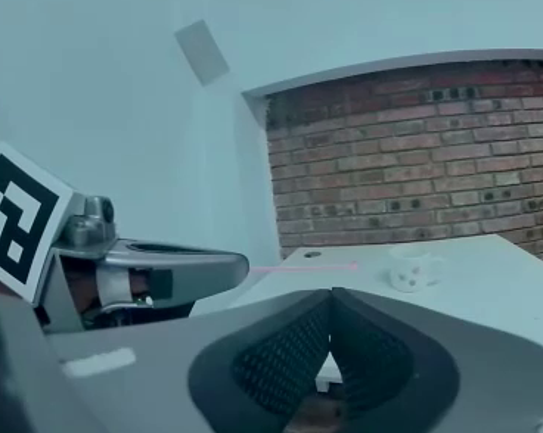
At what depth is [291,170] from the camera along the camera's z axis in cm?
95.7

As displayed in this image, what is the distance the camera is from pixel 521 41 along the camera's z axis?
0.300 m

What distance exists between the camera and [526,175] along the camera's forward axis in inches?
18.87

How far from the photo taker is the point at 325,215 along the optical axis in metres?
0.910

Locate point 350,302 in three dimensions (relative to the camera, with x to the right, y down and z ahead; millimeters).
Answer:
(33, 39, 92)

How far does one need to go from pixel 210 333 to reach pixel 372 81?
959 mm

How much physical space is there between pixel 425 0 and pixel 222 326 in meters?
1.027

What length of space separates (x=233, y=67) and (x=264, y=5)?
0.324 metres

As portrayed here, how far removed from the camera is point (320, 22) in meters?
0.645

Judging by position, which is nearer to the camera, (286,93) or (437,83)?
(437,83)

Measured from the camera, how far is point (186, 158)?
818 millimetres

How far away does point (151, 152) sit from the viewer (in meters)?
0.709

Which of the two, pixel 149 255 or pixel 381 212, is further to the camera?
pixel 381 212

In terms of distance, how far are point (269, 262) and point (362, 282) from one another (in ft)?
1.596

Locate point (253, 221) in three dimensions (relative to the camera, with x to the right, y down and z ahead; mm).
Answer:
(-74, 21, 910)

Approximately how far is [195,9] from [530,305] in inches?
53.85

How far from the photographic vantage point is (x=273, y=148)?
984 mm

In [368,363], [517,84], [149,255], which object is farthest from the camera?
[517,84]

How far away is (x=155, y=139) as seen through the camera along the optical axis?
718 millimetres

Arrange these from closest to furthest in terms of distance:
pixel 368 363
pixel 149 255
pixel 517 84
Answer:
pixel 368 363
pixel 149 255
pixel 517 84

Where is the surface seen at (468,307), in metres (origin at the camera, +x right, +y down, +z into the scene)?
(0.362, 0.193, 0.312)

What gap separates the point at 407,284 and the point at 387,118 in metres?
0.632
